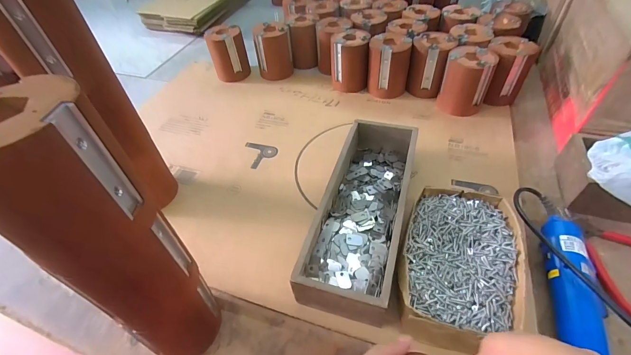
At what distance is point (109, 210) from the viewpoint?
0.608ft

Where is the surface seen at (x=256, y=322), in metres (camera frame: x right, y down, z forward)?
(-0.070, 0.171, 0.363)

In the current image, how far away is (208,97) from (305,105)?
21.5 centimetres

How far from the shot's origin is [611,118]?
1.420 feet

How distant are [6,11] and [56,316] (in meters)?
0.343

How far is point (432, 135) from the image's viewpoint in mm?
534

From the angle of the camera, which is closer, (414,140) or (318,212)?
(318,212)

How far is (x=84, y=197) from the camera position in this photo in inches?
6.80

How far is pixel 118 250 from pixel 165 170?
0.285 metres

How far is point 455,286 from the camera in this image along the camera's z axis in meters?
0.322

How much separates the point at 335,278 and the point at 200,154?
0.349m

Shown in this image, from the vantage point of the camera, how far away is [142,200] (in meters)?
0.215

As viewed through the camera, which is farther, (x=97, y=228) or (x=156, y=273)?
(x=156, y=273)

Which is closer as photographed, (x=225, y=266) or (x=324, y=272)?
(x=324, y=272)

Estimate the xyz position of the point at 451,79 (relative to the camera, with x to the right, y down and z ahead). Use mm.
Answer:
(238, -172, 536)

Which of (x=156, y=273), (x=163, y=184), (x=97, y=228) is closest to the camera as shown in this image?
(x=97, y=228)

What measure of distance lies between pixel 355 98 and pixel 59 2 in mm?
473

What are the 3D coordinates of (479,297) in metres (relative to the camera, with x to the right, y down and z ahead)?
(0.166, 0.121, 0.311)

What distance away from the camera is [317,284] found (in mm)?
312

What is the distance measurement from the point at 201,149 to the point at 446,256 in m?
0.436

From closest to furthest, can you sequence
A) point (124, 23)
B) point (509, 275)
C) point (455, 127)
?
point (509, 275), point (455, 127), point (124, 23)

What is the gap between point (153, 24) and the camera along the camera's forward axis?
92.2 centimetres

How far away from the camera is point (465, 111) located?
0.562 meters
